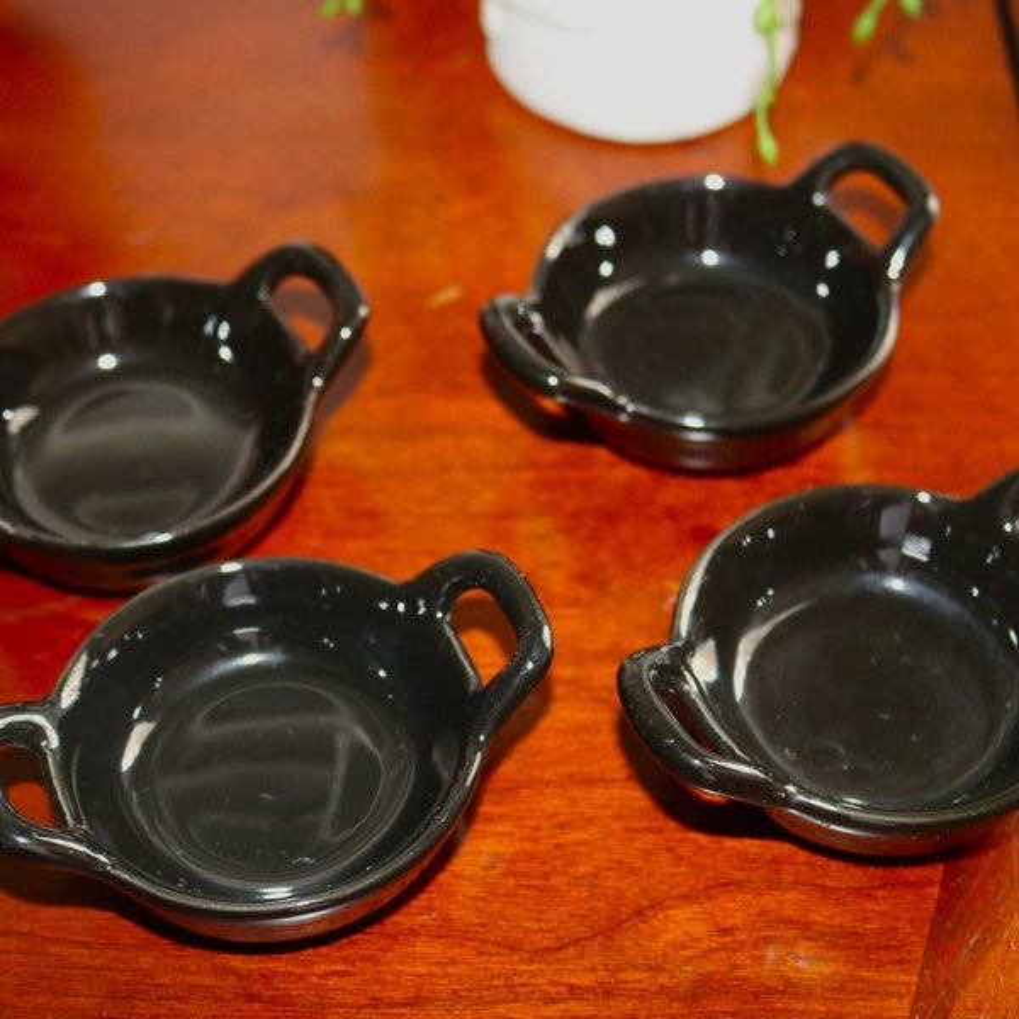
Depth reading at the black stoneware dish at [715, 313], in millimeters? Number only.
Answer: 704
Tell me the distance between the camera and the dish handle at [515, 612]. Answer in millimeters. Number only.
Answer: 563
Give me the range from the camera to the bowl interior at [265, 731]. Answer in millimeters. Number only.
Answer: 587
